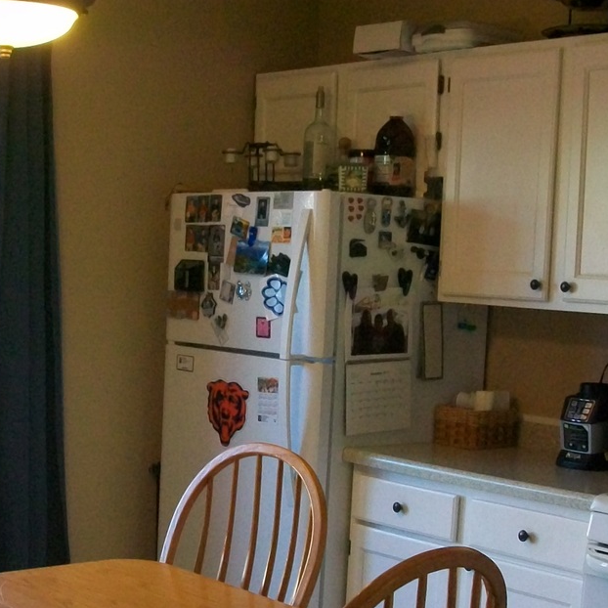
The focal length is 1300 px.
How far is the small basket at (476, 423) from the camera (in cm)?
418.1
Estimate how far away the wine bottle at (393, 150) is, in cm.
388.6
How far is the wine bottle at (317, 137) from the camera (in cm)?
407.4
